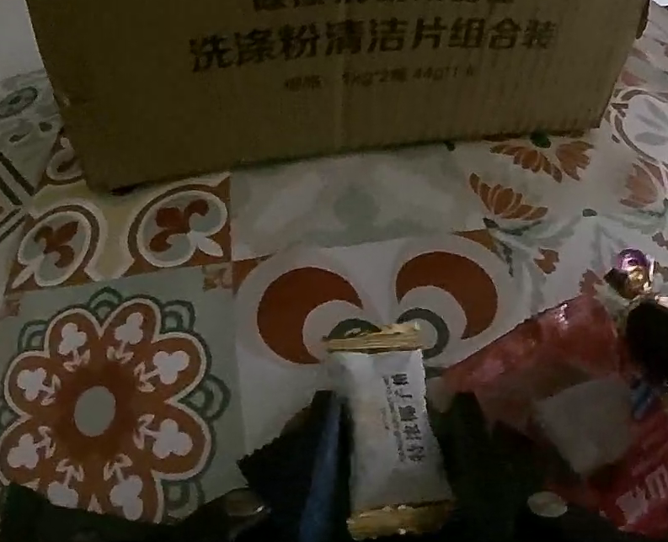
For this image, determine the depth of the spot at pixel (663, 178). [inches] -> 7.9
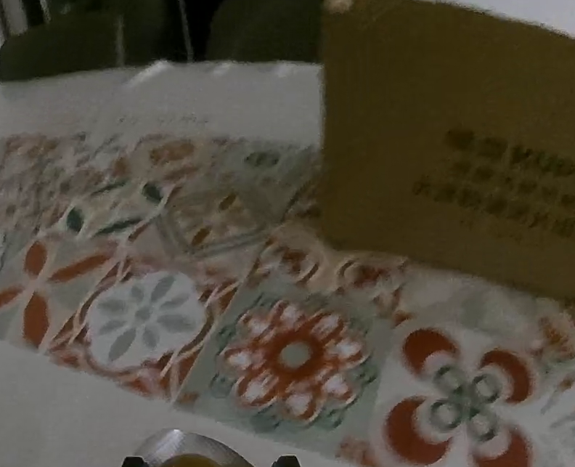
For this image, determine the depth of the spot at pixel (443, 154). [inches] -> 9.1
